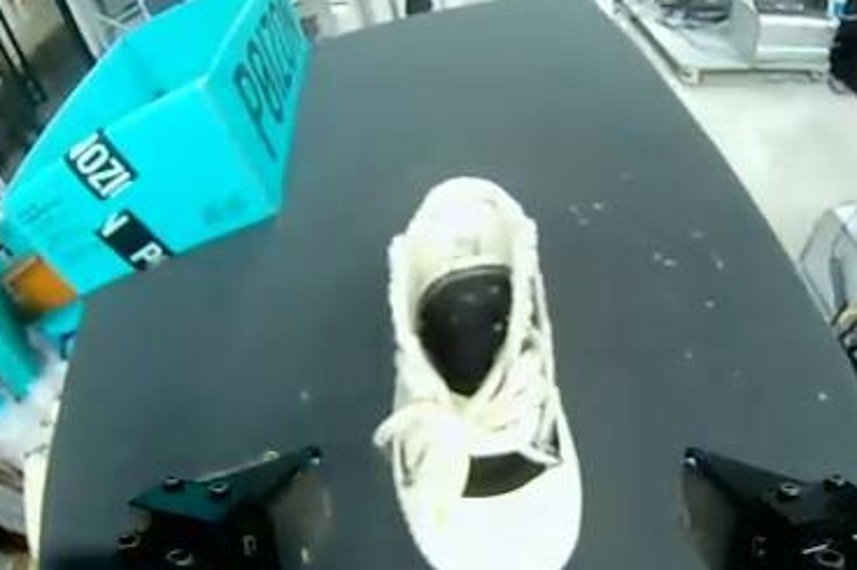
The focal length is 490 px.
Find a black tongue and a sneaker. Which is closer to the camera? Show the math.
Black tongue: pixel (469, 303), depth ≈ 26.0 cm
Sneaker: pixel (478, 447), depth ≈ 21.5 cm
Depths: 21.5 < 26.0
Answer: sneaker
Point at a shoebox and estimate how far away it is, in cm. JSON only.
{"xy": [164, 157], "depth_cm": 33.4}
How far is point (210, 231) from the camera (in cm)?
41.0
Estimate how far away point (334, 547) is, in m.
0.255
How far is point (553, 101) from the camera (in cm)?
48.2
